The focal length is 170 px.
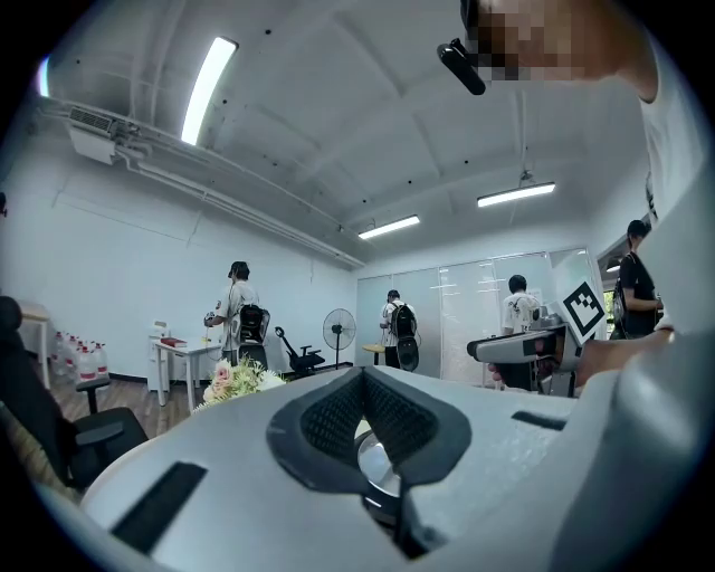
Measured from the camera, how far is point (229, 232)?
8.313ft

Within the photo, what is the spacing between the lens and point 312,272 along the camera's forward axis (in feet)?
13.13

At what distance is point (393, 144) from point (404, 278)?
2905mm

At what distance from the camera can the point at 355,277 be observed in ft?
16.66

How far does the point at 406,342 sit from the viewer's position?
7.402 ft

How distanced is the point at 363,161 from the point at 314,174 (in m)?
0.97

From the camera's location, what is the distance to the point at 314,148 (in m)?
2.33

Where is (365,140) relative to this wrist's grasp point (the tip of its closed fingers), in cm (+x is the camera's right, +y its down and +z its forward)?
(7.8, -236.1, 210.6)

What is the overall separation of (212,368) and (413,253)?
187.39 inches

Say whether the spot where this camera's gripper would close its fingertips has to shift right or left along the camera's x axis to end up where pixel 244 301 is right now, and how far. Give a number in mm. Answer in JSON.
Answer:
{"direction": "left", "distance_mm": 1186}

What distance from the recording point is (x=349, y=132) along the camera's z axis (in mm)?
2077

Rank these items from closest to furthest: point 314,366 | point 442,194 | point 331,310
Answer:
point 442,194 < point 314,366 < point 331,310

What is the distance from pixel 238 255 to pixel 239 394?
10.470 ft

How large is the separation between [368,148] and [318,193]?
153.6 centimetres

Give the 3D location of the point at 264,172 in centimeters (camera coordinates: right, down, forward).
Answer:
(-189.5, -219.6, 269.6)

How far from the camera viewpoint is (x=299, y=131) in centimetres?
200.2

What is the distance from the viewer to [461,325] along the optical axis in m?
3.15

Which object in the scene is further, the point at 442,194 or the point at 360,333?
the point at 360,333

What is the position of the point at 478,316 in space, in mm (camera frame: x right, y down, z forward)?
(2412, 673, 3000)

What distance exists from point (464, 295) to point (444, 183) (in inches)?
89.97

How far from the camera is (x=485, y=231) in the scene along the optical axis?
318.4 cm

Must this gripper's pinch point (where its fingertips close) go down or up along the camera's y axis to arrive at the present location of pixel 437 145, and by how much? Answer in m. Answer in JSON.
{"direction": "up", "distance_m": 2.334}

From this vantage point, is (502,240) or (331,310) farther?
(331,310)

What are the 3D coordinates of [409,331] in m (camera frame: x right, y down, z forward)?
(0.715, 0.694, 2.361)

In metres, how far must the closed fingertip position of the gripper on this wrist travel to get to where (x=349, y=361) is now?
4.81

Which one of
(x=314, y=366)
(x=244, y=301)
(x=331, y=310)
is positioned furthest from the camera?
(x=331, y=310)

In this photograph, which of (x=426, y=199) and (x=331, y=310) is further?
(x=331, y=310)
